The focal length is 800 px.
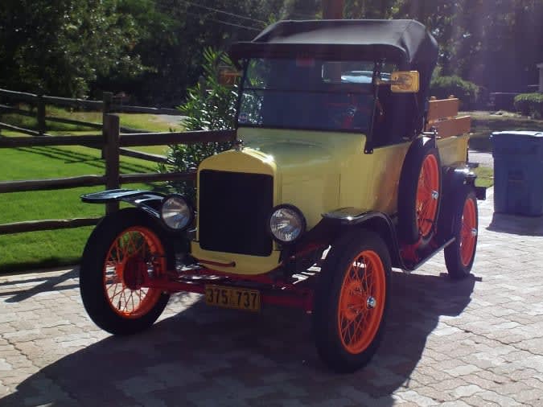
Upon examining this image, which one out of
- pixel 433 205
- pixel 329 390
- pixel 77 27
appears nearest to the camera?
pixel 329 390

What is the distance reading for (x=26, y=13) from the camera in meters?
27.3

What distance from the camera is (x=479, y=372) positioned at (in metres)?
5.55

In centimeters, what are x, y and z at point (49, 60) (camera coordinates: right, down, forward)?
(-777, -500, 2822)

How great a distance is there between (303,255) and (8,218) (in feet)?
18.1

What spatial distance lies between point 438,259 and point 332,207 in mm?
3272

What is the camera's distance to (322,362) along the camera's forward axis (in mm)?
5696

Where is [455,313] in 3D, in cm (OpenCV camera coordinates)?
(162, 96, 699)

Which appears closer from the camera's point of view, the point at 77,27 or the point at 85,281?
the point at 85,281

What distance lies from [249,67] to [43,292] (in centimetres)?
279

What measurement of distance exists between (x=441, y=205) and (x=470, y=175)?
1.63 feet

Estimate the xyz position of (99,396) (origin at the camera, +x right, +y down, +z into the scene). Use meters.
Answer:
(-1.08, 1.21, 5.04)

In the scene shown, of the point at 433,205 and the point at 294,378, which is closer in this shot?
the point at 294,378

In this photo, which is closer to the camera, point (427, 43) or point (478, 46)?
point (427, 43)

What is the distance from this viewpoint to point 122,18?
35266 mm

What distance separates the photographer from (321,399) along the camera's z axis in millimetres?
5060

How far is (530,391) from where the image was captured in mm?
5229

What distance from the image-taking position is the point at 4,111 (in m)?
26.7

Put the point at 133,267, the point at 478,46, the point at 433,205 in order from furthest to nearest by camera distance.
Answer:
the point at 478,46
the point at 433,205
the point at 133,267

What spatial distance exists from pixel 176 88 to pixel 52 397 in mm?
43516

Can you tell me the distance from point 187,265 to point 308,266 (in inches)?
39.8

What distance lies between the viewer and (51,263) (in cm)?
833

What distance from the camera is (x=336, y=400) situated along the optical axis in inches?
198
